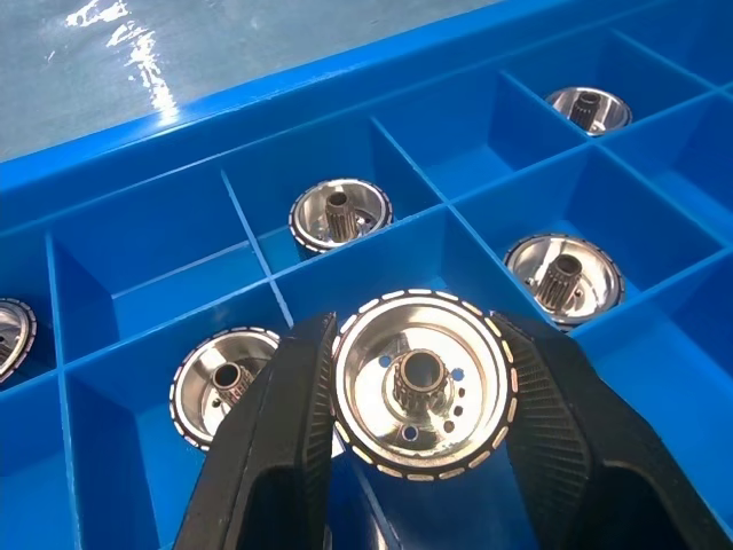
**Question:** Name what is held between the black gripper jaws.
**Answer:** A shiny round metal part

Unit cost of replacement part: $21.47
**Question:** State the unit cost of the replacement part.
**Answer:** $21.47

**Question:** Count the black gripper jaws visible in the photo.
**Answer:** There are two black gripper jaws.

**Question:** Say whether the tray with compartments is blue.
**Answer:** Yes, the tray with compartments is blue.

**Question:** Estimate how far from the lens the metal rollers at (x=419, y=380) is. Answer in inches. Reply in plain English.
**Answer:** From the viewpoint of this photo, the metal rollers at (x=419, y=380) are 3.7in away.

